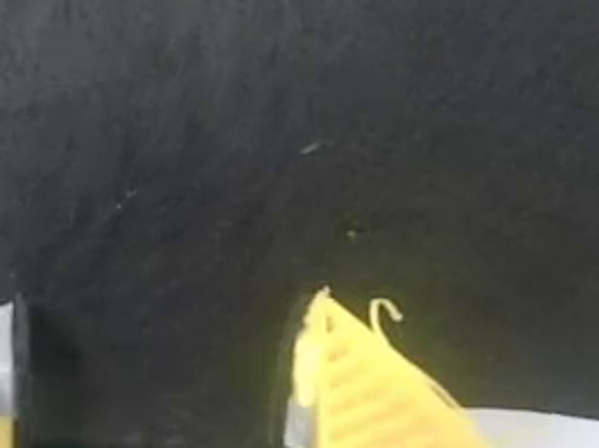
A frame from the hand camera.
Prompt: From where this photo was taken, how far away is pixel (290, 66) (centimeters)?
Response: 11

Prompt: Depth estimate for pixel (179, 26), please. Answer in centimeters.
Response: 11

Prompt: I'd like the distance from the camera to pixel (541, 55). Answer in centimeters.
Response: 12

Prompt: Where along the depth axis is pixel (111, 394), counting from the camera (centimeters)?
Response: 12

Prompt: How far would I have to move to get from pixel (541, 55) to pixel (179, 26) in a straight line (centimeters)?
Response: 4

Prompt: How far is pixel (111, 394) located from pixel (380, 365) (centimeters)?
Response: 3

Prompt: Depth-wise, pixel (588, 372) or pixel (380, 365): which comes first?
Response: pixel (380, 365)

